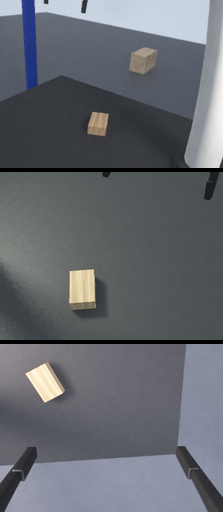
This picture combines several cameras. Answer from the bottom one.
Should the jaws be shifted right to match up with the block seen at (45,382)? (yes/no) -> No
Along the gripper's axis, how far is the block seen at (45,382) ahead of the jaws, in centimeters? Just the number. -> 21.8
